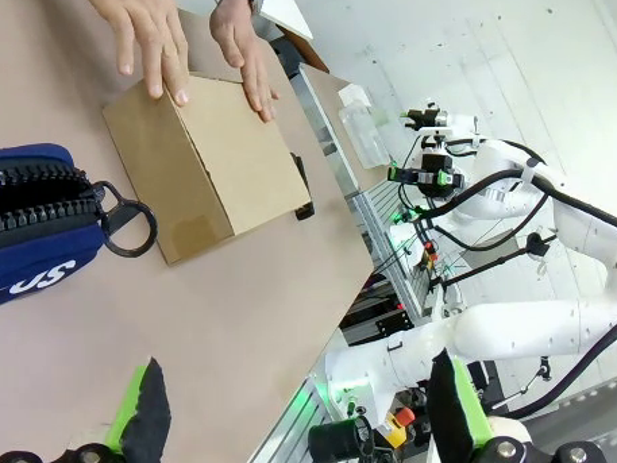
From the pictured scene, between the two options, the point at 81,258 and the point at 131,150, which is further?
the point at 131,150

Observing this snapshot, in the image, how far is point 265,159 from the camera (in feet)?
1.856

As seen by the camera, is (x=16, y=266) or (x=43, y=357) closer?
(x=16, y=266)

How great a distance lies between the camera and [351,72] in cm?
337.3

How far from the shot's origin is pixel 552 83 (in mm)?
2993

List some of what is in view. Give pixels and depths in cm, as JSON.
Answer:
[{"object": "box", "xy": [207, 161], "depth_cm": 44.7}]

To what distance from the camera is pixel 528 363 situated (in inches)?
138.74

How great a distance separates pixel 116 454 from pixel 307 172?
2.916ft

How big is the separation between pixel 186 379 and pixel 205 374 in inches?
1.22

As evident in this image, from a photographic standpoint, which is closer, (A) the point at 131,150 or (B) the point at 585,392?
(A) the point at 131,150

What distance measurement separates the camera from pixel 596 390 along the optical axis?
11.197ft

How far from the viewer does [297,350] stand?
25.97 inches

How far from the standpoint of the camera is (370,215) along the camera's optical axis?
2.030m

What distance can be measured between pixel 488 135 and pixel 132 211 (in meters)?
3.267

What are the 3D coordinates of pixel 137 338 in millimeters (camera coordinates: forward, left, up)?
(408, 151, -95)

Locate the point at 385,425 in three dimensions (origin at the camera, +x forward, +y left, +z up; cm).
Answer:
(105.4, -18.1, -44.4)

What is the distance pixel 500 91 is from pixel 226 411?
3.214 meters

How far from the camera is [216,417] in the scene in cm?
46.0
